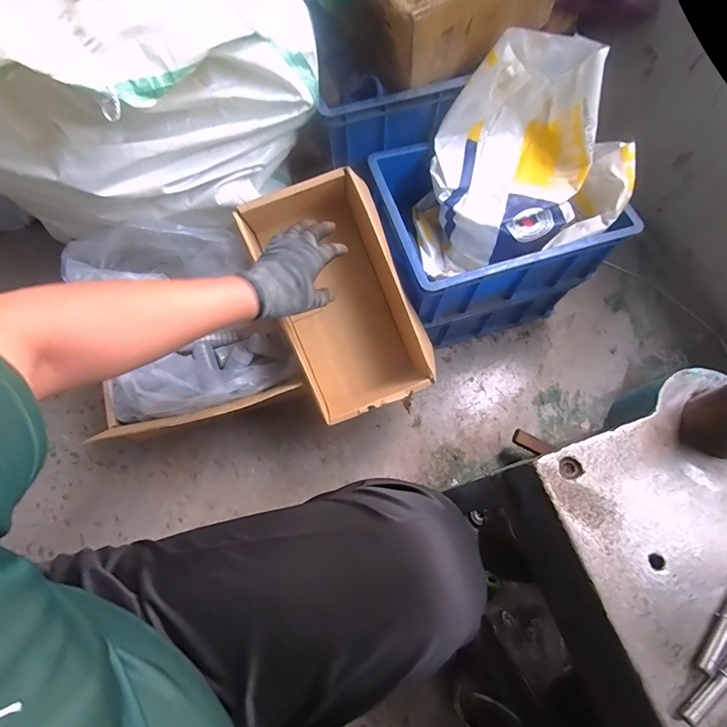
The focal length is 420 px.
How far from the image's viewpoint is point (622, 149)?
2.224 feet

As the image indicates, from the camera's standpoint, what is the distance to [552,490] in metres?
0.388

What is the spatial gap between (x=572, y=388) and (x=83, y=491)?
1003 mm

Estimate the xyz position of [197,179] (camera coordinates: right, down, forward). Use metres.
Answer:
(-0.252, -0.280, 0.635)

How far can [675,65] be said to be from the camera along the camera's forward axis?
88.5 cm

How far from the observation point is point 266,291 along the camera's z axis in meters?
0.535

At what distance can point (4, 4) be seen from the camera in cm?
41.5

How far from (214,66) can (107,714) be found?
66.1 cm

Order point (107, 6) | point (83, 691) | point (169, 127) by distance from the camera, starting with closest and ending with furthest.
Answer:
point (83, 691), point (107, 6), point (169, 127)

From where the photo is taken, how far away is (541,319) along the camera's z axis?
950 mm

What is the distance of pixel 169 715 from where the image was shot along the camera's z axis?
0.276 m

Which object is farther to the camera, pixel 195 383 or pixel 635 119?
pixel 635 119

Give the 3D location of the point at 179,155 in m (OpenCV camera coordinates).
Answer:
(-0.263, -0.296, 0.594)

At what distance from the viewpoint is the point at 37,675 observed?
194 millimetres

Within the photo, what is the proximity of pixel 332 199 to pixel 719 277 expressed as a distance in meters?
0.856

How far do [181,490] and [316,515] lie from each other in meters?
0.505

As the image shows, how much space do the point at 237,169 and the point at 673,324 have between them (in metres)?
0.978

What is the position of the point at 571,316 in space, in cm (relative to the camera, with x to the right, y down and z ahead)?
(47.7, -10.7, 95.6)

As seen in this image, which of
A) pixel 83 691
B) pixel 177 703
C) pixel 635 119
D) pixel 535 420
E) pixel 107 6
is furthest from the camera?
pixel 635 119

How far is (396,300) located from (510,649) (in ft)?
1.910

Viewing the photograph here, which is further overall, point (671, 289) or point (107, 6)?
point (671, 289)

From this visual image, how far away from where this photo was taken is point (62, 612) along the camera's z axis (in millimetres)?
228

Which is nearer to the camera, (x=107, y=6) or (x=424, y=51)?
(x=107, y=6)
